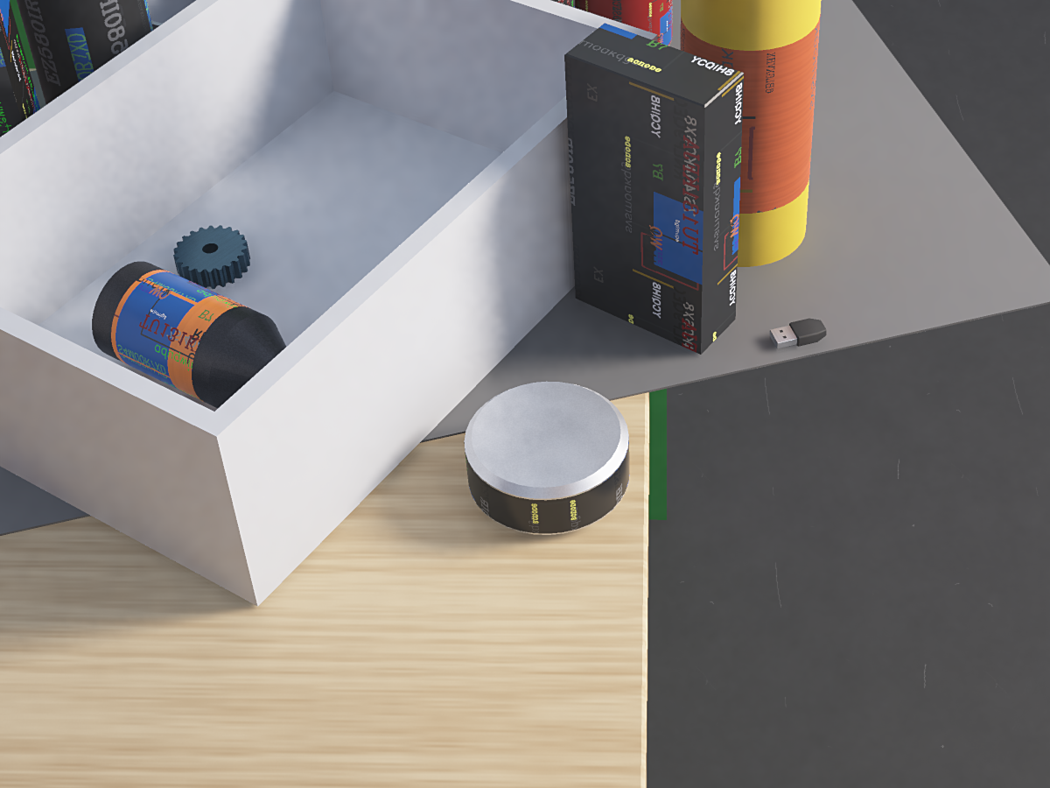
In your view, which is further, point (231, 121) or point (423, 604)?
point (231, 121)

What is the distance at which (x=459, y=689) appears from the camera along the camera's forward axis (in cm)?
86.8

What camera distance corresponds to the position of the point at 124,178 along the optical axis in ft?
3.562

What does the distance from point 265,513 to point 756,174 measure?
1.138 ft

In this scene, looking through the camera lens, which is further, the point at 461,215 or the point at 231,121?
the point at 231,121

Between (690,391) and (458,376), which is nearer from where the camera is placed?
(458,376)

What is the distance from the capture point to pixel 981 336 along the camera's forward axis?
2226 millimetres

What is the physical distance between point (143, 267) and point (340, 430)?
181 mm

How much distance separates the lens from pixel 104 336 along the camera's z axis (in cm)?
100.8

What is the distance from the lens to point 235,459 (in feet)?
2.776

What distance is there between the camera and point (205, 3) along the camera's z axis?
109.6cm

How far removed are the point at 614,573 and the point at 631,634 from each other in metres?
0.039

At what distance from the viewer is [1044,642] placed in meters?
1.887

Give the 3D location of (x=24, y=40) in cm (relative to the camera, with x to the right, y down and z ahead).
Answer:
(-45.0, -31.8, 164.2)

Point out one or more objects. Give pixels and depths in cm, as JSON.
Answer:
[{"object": "bottle", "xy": [182, 333], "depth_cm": 97.9}, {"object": "gear", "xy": [212, 256], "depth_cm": 108.6}]

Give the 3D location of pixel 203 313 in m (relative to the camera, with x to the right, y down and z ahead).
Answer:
(-0.173, -0.043, 0.981)

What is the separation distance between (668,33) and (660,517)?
0.887 metres

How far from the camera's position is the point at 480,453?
93.1 cm
